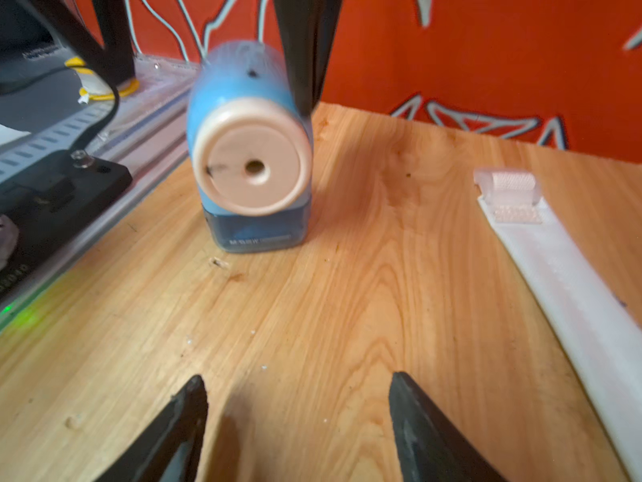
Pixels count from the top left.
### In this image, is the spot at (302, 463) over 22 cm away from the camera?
No

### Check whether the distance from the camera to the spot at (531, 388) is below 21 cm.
Yes

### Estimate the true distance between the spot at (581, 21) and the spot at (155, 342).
Approximately 40.7 cm

